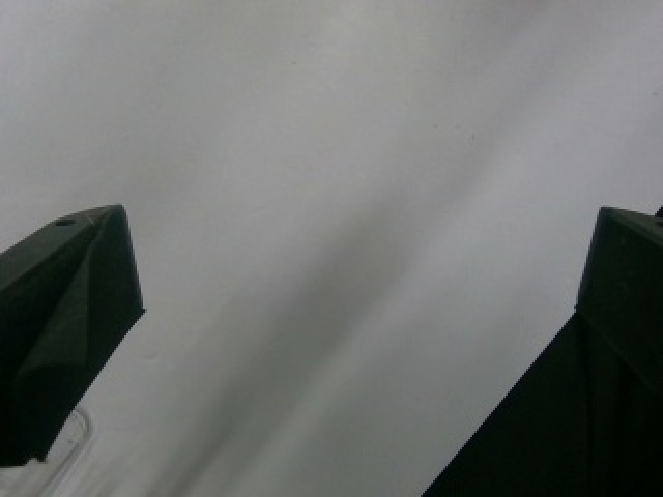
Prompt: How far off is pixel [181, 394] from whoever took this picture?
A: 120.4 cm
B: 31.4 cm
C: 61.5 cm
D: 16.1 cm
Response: D

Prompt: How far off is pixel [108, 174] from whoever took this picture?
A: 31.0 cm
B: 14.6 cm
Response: B

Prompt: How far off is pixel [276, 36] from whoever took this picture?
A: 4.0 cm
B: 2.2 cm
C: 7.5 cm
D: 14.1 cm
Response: D

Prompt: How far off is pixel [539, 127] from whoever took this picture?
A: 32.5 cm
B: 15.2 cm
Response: B

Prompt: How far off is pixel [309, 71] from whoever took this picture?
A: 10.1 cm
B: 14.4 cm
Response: B

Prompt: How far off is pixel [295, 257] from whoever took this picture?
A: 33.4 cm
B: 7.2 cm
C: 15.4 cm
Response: C

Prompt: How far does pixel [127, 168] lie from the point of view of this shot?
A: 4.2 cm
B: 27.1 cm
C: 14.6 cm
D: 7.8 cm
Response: C

